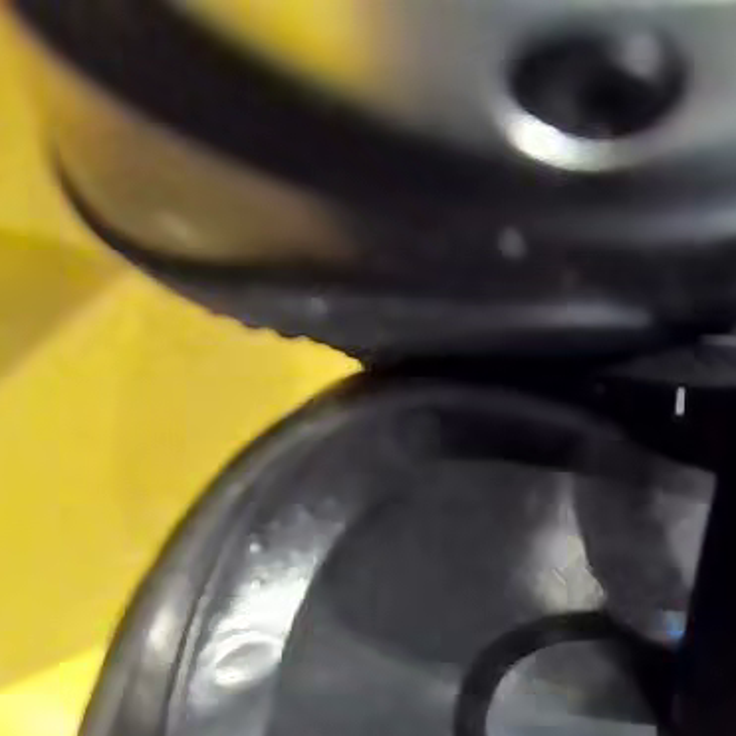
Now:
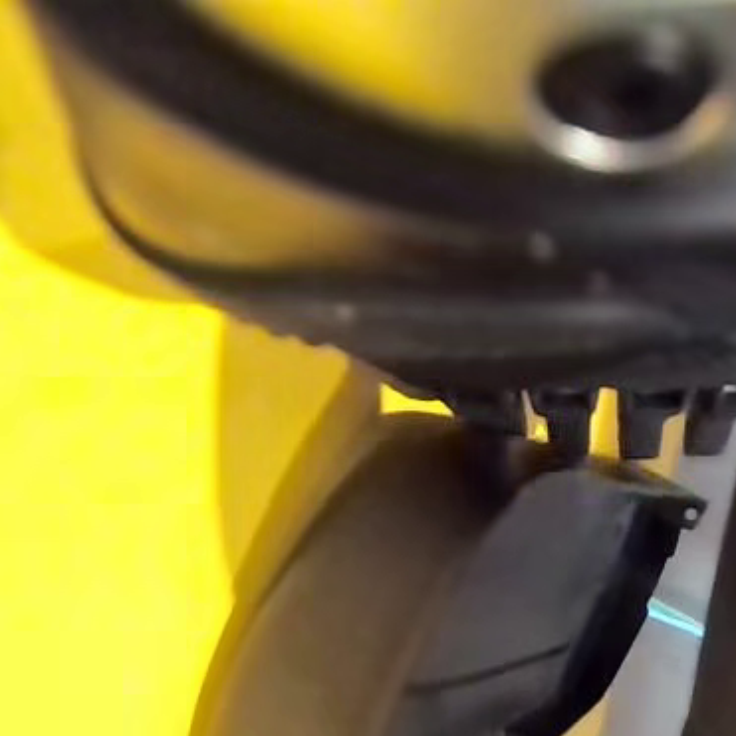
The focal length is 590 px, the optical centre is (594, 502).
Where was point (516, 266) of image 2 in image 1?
on the gripper
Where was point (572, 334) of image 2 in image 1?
on the gripper
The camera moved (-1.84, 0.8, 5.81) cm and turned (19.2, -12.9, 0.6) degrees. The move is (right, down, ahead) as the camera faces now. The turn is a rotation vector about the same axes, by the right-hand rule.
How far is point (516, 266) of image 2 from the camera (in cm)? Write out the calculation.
In image 1: it moves with the camera, so can't triangulate
Depth by eye ≈ 4.8 cm
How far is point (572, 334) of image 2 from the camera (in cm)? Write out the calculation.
In image 1: it moves with the camera, so can't triangulate
Depth by eye ≈ 5.9 cm
